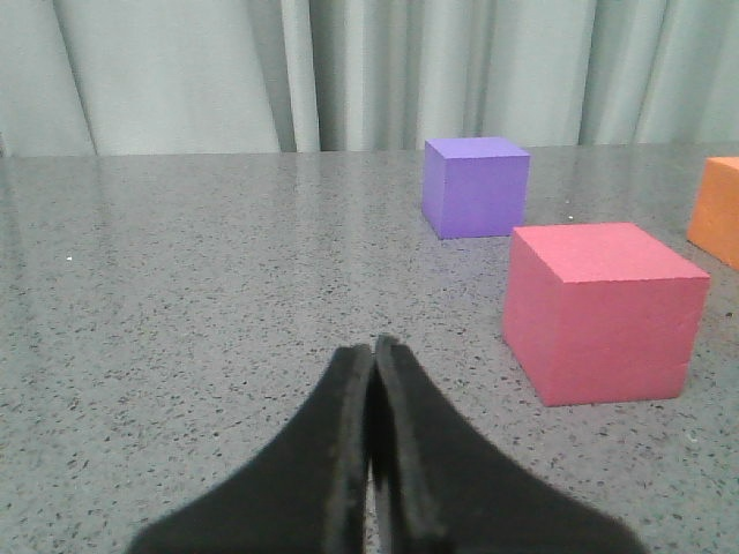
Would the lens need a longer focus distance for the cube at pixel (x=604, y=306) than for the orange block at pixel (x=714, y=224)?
No.

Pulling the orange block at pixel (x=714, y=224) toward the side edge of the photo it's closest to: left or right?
Right.

